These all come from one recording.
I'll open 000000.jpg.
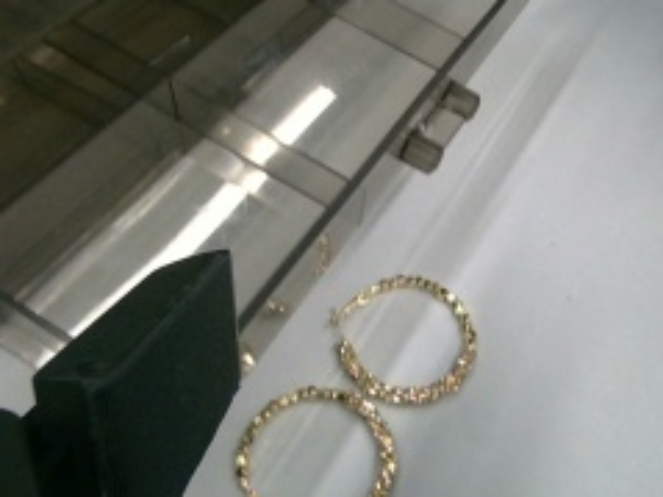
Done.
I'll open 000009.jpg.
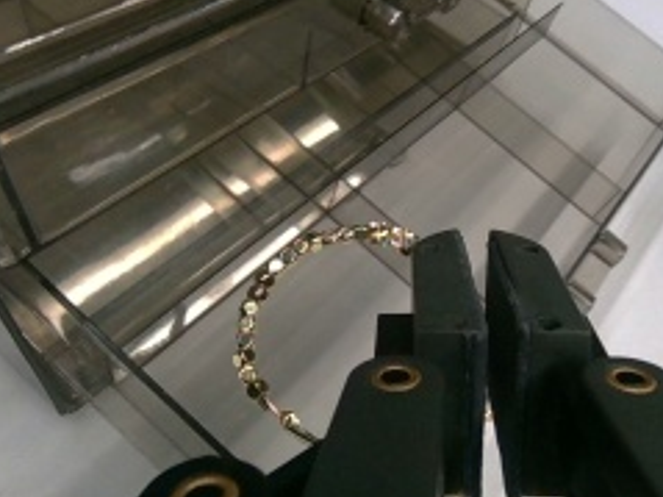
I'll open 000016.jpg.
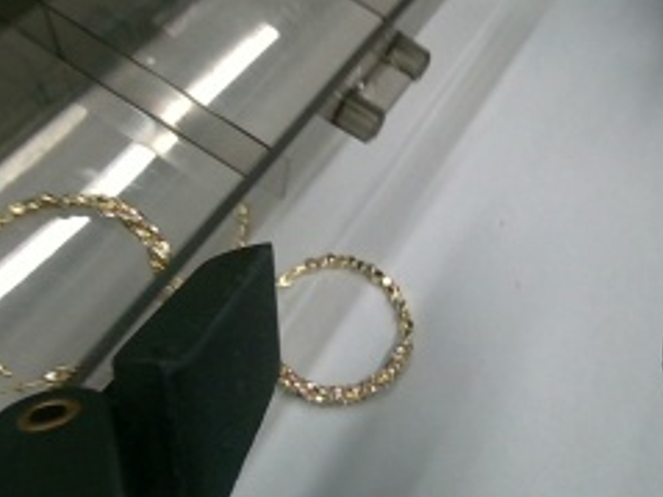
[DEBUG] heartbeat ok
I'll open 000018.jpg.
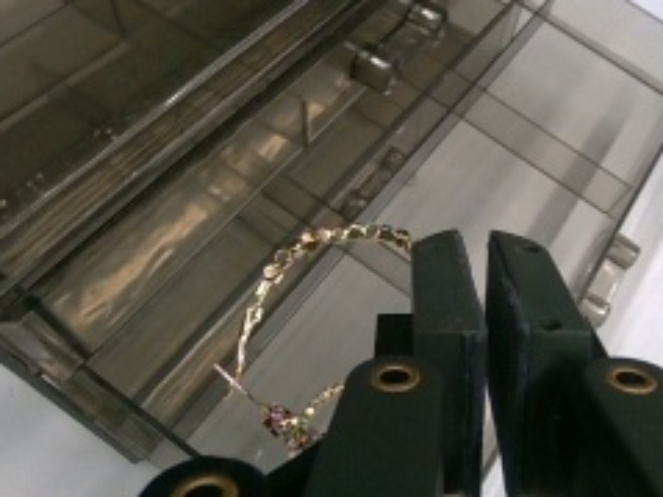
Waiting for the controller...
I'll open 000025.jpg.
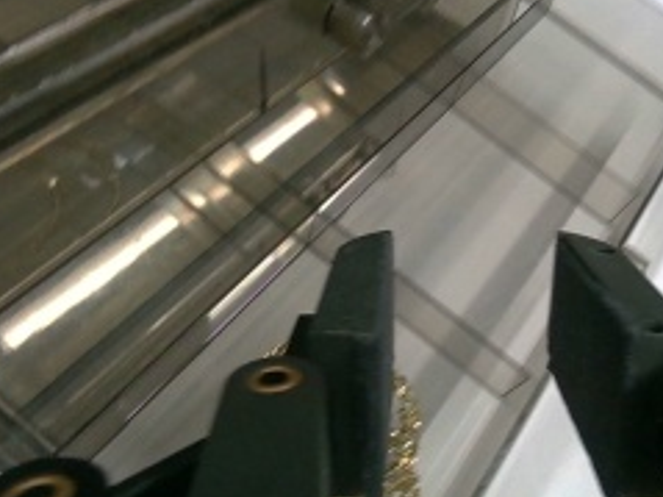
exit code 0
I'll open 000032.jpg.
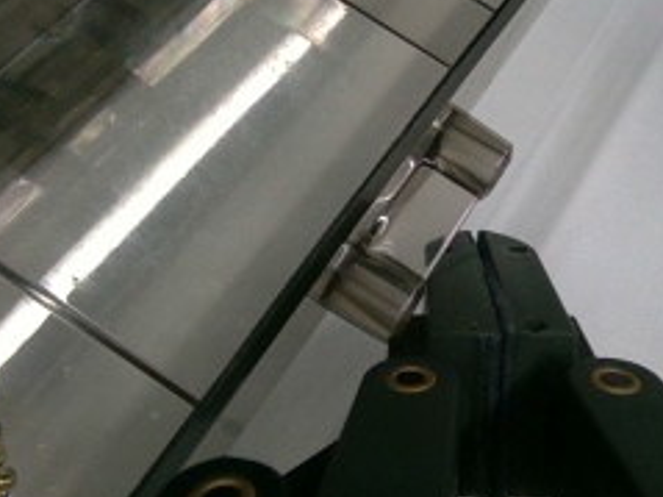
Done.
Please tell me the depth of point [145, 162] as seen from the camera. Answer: Maybe 14.1 cm.
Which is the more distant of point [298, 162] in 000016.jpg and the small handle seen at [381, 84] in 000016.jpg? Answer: That's point [298, 162] in 000016.jpg.
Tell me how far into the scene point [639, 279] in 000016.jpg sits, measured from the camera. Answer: Around 18.7 cm.
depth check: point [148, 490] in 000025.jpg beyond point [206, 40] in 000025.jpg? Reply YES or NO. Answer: NO
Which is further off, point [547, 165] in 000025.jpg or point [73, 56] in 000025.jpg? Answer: Point [547, 165] in 000025.jpg lies farther out.
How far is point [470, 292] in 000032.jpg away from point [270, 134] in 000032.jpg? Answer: Looks like 7.6 cm.
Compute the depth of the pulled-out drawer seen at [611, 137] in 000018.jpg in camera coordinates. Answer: 26.2 cm.
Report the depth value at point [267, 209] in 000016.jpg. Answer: Maybe 18.9 cm.
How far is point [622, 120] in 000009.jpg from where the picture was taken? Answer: It's about 28.5 cm away.
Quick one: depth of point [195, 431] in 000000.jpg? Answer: The camera is 8.5 cm from point [195, 431] in 000000.jpg.
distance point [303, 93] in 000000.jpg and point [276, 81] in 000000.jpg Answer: The distance is about 1.3 cm.
